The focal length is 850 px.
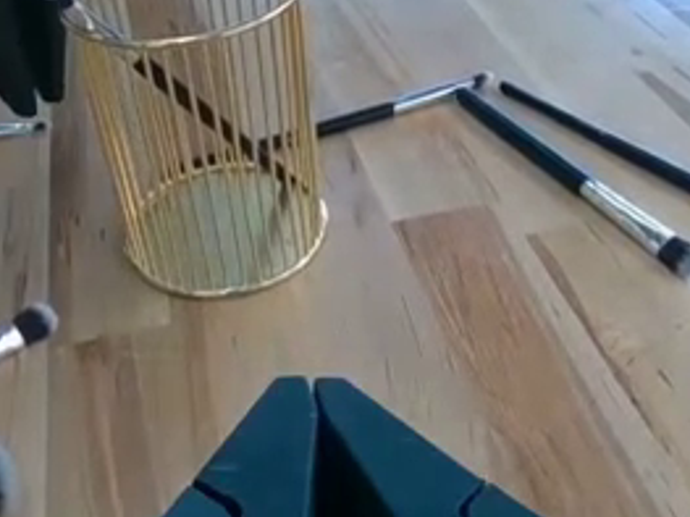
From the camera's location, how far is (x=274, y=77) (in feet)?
0.860

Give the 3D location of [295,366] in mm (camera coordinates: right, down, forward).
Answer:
(-17, 35, 281)

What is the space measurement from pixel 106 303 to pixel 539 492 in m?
0.162

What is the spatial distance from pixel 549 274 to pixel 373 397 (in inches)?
3.27

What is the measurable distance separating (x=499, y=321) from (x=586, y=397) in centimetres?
4.0

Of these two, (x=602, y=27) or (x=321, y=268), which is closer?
(x=321, y=268)

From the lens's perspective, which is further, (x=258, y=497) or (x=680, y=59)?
(x=680, y=59)

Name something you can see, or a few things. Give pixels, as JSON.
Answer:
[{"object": "gold wire cup", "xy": [203, 116]}]

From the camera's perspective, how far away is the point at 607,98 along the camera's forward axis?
1.299ft

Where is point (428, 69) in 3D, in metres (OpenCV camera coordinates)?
(0.039, -0.091, 0.423)

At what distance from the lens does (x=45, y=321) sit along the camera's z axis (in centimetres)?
29.2

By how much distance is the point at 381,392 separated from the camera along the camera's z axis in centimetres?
27.2

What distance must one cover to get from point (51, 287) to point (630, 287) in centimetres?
20.8

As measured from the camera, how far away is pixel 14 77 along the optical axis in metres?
0.360

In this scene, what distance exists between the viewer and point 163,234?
0.296 meters

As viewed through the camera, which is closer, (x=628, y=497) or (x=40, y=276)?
(x=628, y=497)

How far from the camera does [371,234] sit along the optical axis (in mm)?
331

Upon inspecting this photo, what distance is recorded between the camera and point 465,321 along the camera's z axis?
295 mm
